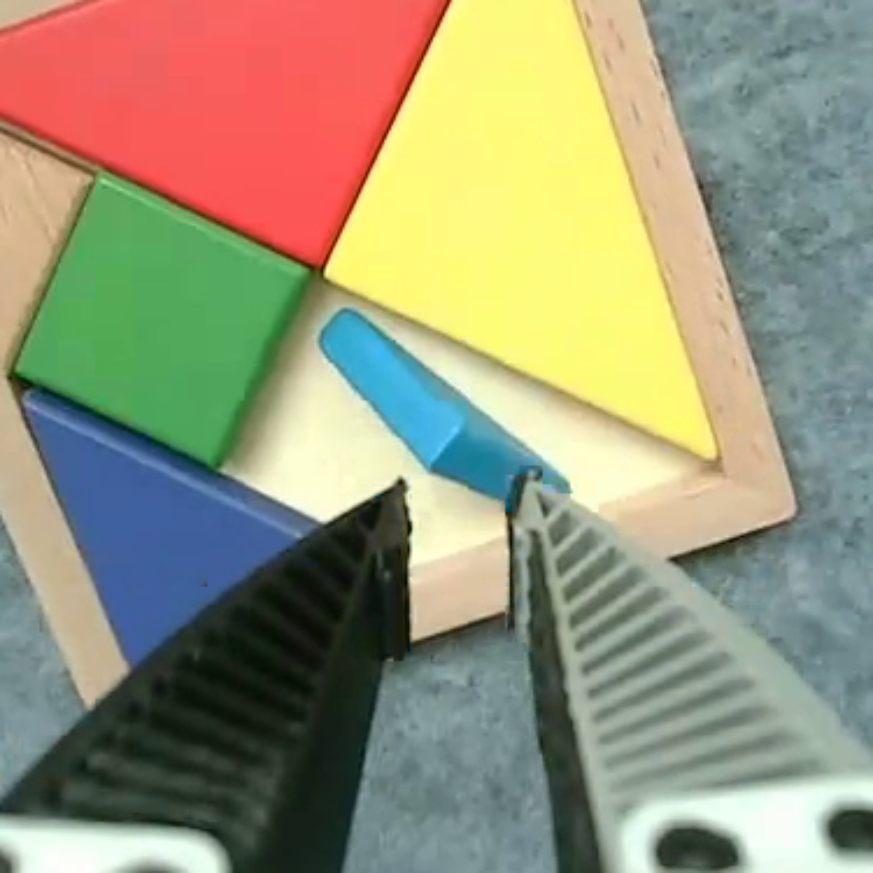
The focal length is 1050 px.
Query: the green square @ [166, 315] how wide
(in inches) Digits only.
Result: 1.4
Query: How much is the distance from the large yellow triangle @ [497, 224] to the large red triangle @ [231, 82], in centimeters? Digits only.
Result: 4.5
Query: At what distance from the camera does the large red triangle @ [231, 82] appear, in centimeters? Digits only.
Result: 15.7
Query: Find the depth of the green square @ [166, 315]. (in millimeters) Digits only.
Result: 162
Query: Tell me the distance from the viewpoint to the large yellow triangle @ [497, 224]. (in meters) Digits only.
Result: 0.159
